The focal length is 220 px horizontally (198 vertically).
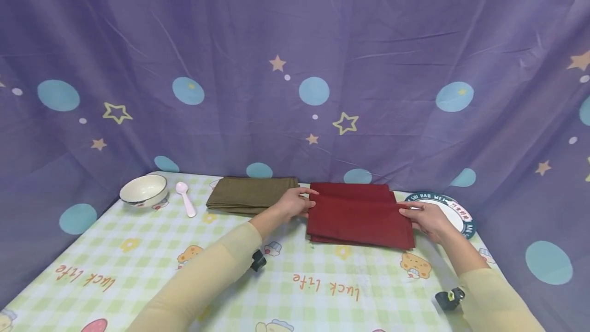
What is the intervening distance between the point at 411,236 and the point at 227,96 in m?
0.58

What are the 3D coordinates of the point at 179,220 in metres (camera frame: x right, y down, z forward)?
(-0.323, 0.160, 0.584)

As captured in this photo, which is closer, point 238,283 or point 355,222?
point 238,283

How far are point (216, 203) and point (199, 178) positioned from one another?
0.557ft

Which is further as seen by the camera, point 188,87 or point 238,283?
point 188,87

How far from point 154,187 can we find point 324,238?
50.5 cm

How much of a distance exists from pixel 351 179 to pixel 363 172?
0.146ft

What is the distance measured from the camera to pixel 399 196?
651mm

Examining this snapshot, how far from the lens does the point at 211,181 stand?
706mm

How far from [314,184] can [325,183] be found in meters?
0.04

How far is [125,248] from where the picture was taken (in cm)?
51.5

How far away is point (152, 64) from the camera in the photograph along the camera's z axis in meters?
0.49

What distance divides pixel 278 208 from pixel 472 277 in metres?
0.37

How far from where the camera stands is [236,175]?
2.333ft

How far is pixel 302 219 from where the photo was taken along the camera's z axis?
587 mm

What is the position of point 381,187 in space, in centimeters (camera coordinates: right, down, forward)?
(24.6, 7.2, 67.2)

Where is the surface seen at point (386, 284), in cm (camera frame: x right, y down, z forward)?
(18.1, 27.9, 46.5)

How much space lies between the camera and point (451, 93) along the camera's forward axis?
0.50m

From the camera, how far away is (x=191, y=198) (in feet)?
2.10

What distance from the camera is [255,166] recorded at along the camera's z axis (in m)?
0.69
